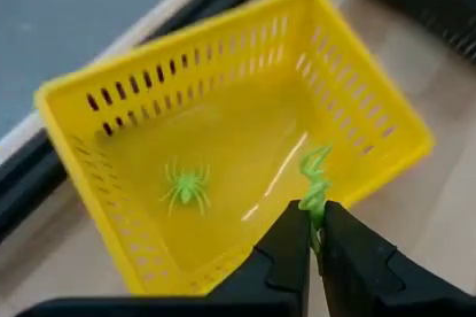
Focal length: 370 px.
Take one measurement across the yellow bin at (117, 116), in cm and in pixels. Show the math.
Real size ≈ 15.0 cm
Edges: (87, 208), (372, 57)
Size in the image = √((372 - 87)² + (208 - 57)²) = 323 px
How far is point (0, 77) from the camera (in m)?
1.063
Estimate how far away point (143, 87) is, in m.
0.190
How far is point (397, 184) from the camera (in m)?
0.237
